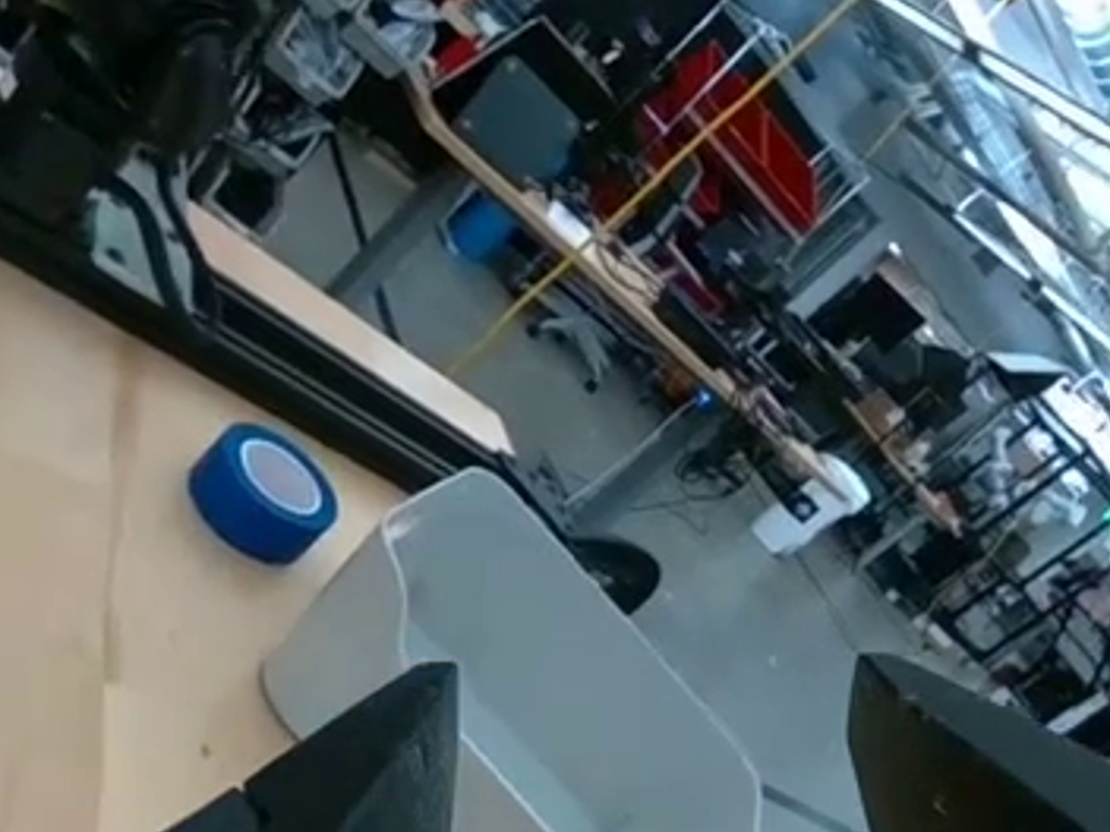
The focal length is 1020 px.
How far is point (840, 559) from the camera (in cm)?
466.8
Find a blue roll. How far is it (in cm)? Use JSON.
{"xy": [266, 499], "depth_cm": 41.9}
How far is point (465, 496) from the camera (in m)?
0.451
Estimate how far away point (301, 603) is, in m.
0.434
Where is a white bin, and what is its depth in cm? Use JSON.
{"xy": [607, 783], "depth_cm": 48.6}
